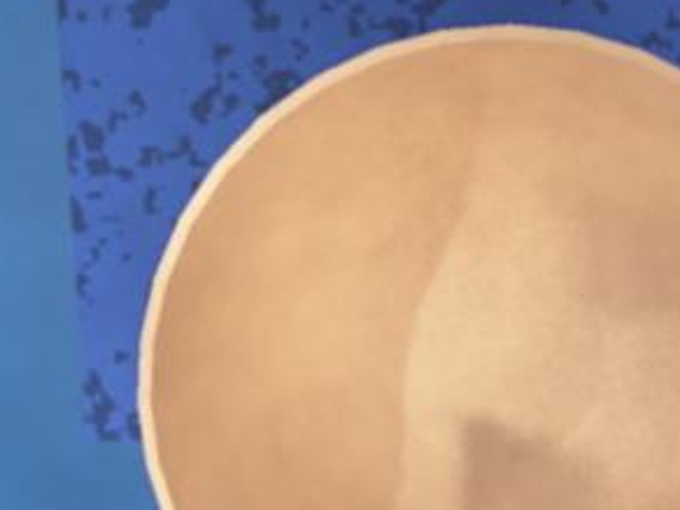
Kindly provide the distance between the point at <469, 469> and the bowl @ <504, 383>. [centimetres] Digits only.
3.3

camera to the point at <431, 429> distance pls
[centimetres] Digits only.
27.4

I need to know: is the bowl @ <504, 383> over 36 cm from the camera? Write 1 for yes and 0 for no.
0

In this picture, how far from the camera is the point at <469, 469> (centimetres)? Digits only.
27.2

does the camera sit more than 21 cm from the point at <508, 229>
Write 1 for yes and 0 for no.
1

